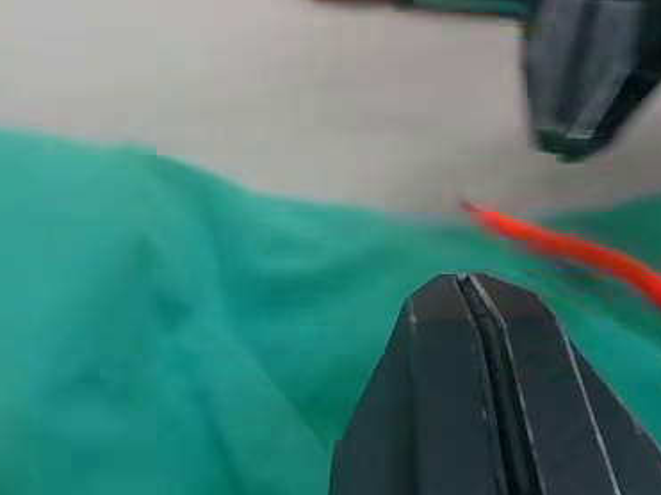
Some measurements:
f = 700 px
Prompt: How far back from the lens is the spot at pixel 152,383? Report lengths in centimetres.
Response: Approximately 11.9 cm

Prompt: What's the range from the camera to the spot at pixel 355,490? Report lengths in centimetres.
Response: Approximately 6.4 cm

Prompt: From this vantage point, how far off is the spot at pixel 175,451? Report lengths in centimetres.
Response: Approximately 10.9 cm

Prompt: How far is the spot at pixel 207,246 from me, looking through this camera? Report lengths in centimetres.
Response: Approximately 15.4 cm

